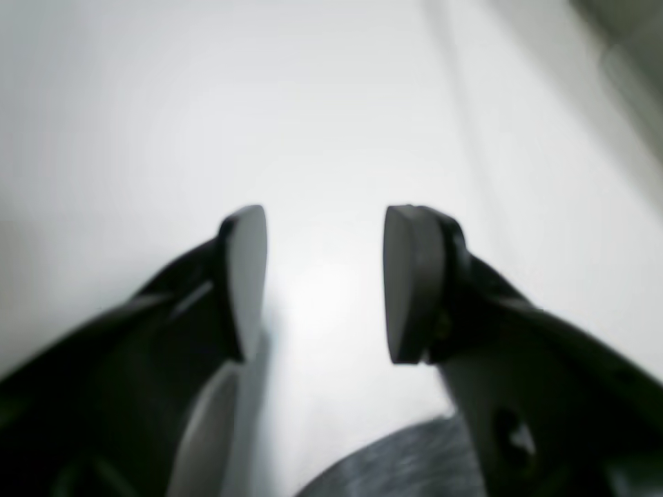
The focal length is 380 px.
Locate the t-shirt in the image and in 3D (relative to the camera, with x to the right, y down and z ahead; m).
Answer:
[392,462], at (0.028, 0.099, 0.171)

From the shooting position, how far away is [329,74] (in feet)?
0.796

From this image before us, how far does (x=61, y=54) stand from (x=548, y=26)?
0.410 metres

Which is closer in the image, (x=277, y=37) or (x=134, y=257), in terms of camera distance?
(x=134, y=257)

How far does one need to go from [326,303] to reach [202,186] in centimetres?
8.7

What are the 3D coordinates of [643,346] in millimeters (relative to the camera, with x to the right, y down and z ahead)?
(218, 69, 259)

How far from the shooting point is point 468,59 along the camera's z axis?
0.302 m

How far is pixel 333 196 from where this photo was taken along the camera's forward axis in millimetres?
215

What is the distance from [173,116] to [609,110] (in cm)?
38.4

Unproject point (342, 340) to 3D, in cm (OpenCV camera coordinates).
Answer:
(0.5, 4.6, 18.8)

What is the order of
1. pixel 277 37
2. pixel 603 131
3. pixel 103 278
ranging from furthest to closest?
pixel 603 131
pixel 277 37
pixel 103 278

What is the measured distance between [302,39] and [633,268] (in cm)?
29.5

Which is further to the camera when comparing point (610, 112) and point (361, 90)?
point (610, 112)

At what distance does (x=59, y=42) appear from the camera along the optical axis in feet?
0.615

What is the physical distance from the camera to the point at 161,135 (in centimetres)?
19.2

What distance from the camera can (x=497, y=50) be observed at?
32.1 centimetres

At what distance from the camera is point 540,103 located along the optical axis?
31.7 cm

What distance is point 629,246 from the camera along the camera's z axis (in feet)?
0.962
